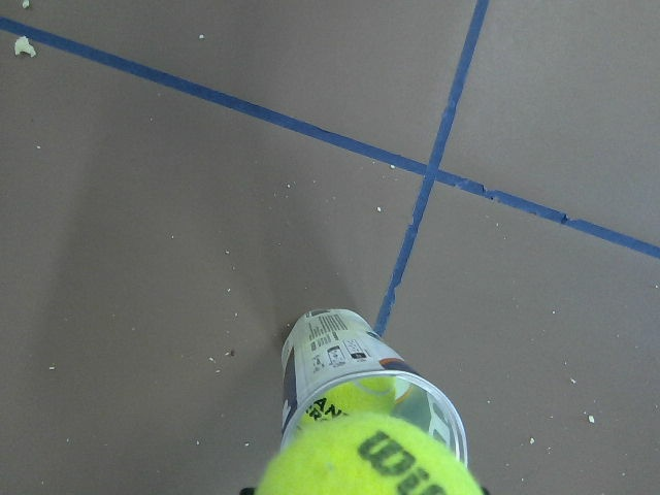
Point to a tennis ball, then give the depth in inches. x=371, y=463, 4.9 inches
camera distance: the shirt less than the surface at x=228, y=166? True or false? This photo doesn't show any shirt.
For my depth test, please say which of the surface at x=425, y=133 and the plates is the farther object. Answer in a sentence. I can't tell, because I don't see any plates.
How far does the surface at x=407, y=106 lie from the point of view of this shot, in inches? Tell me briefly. Estimated at 15.8 inches.
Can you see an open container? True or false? True
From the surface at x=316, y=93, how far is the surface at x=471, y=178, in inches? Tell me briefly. roughly 5.9 inches
